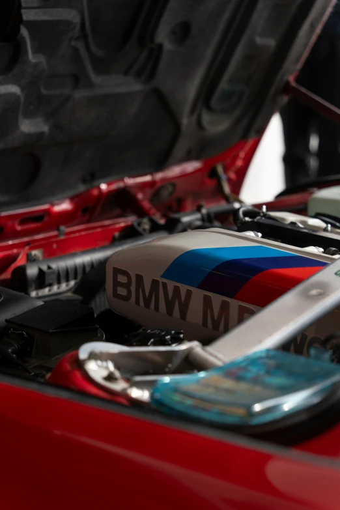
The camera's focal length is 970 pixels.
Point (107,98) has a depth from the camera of 2.58 m.
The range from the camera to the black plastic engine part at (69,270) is 2.29 m.
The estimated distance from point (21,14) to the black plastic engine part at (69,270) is 0.59 m.
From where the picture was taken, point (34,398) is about 1.41 m away.
